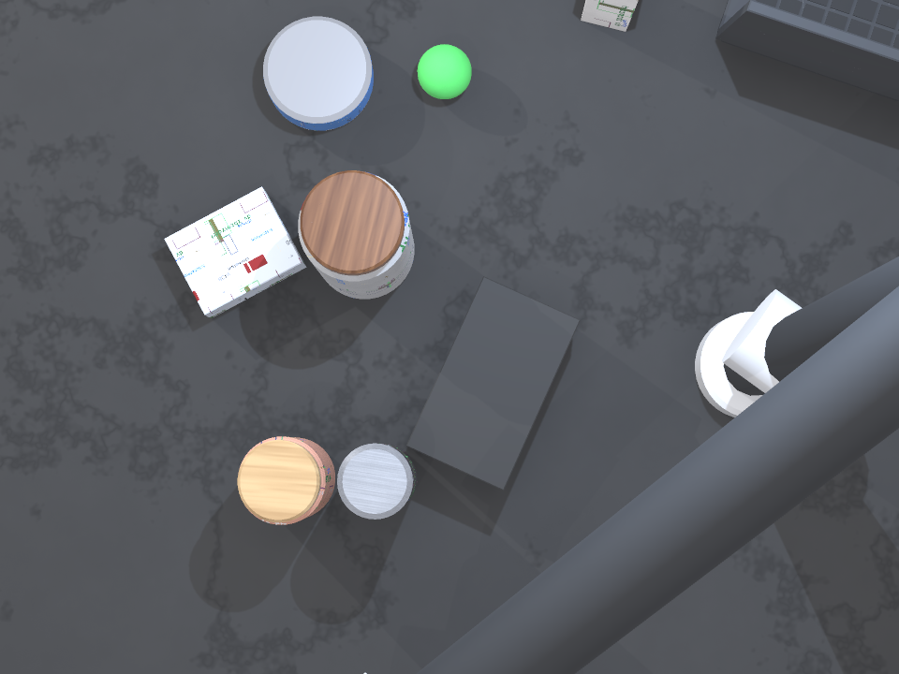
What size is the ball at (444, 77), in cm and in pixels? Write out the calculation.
Actual size: about 4.2 cm
Endpoints: (444, 44), (444, 98)
Size in the image = 98 - 44 = 54 px
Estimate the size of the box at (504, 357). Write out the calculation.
Actual size: about 13.9 cm
Endpoints: (455, 467), (532, 298)
Size in the image = sqrt((532 - 455)^2 + (467 - 298)^2) = 186 px
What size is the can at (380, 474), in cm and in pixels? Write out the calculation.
Actual size: about 5.5 cm
Endpoints: (348, 508), (404, 451)
Size in the image = sqrt((404 - 348)^2 + (508 - 451)^2) = 80 px
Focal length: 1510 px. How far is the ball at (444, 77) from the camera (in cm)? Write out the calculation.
Depth = focal length * actual size / size in the image = 1510 * 4.2 / 54 = 117.4 cm
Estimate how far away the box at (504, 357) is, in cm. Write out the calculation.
Depth = focal length * actual size / size in the image = 1510 * 13.9 / 186 = 112.8 cm
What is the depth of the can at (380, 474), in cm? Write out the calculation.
Depth = focal length * actual size / size in the image = 1510 * 5.5 / 80 = 103.8 cm
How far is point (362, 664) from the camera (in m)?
1.172
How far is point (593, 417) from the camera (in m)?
1.185
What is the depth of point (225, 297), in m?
1.161
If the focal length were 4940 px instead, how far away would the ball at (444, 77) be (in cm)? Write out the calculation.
Depth = focal length * actual size / size in the image = 4940 * 4.2 / 54 = 384.2 cm
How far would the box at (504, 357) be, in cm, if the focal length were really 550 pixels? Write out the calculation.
Depth = focal length * actual size / size in the image = 550 * 13.9 / 186 = 41.1 cm
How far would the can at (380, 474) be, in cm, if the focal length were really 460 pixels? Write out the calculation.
Depth = focal length * actual size / size in the image = 460 * 5.5 / 80 = 31.6 cm
